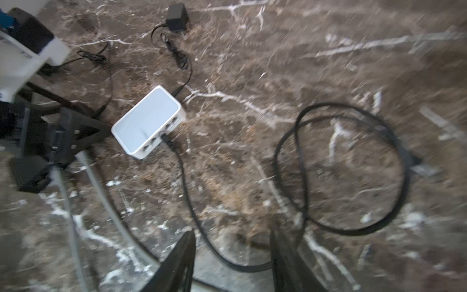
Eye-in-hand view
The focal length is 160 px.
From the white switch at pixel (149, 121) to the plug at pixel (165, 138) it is 4 cm.
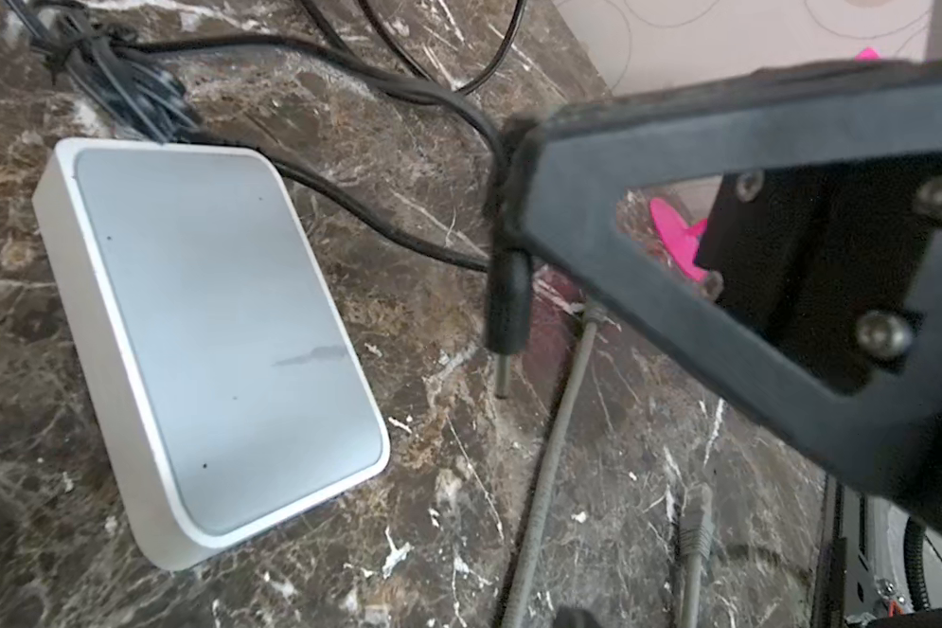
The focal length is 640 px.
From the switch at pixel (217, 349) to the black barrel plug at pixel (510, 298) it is 9 cm.
